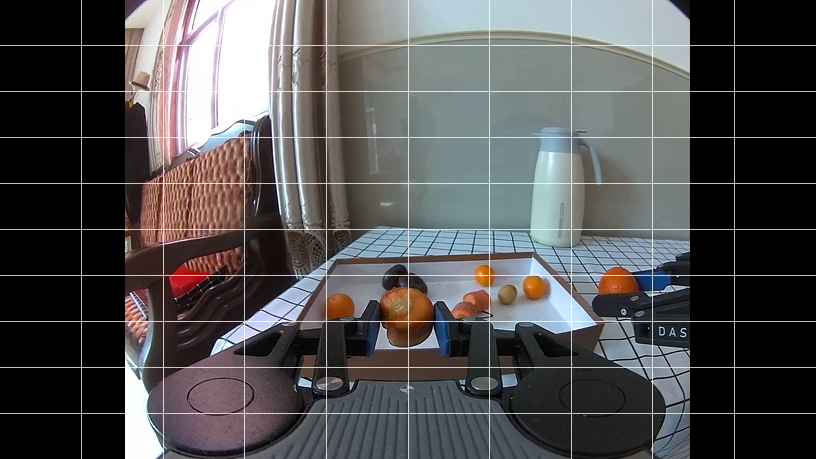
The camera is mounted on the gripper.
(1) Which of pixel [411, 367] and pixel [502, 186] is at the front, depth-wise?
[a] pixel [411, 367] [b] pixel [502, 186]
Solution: a
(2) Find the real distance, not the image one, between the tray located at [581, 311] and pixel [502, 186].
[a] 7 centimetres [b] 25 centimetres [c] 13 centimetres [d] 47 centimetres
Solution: d
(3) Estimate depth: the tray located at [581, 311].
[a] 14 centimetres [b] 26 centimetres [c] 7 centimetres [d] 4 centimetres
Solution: b
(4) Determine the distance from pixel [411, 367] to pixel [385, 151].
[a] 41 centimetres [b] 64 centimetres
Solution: b
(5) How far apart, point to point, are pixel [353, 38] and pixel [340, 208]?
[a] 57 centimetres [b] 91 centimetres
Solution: a
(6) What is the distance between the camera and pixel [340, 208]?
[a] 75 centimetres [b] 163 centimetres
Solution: a
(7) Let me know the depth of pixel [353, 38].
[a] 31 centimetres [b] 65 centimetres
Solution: b
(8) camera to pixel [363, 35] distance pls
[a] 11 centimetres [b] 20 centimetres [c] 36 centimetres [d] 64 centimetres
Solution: d
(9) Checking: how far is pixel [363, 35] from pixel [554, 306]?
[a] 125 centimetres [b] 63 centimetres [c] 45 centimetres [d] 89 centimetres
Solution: d
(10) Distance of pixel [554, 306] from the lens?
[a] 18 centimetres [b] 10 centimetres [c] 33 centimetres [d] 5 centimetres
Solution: c
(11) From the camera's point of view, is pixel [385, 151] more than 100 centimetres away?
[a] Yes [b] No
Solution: b
